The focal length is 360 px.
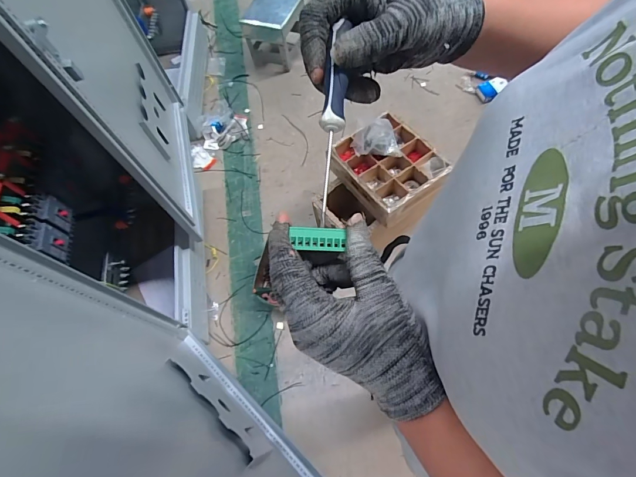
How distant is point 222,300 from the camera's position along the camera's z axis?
1.399 meters

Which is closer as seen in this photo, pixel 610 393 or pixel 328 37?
pixel 610 393

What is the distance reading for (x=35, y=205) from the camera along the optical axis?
34.28 inches

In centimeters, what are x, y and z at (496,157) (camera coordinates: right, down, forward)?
(10.6, -4.8, 21.3)

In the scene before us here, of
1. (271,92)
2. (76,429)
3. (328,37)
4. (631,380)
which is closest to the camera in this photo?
(631,380)

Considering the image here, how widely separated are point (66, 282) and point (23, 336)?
167mm

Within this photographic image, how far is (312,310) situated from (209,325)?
1.236 m

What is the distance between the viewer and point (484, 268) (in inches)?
7.58

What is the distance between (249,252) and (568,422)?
4.561ft

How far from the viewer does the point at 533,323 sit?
16.0cm

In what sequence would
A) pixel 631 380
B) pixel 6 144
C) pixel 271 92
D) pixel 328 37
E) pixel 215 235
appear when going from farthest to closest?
pixel 271 92, pixel 215 235, pixel 6 144, pixel 328 37, pixel 631 380

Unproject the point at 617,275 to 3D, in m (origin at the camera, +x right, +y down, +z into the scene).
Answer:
(0.118, 0.014, 0.141)

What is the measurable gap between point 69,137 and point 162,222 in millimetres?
429

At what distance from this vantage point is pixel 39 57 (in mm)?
642

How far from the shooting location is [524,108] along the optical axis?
8.14 inches

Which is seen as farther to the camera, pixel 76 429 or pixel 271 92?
pixel 271 92

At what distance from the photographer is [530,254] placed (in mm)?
173

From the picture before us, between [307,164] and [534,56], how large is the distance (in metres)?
1.330

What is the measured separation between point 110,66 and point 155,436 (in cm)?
112.6

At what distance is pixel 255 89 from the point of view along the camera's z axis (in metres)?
1.820

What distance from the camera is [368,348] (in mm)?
222

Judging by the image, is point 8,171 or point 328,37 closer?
point 328,37

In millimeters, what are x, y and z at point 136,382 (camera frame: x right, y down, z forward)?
(-302, 240, 597)
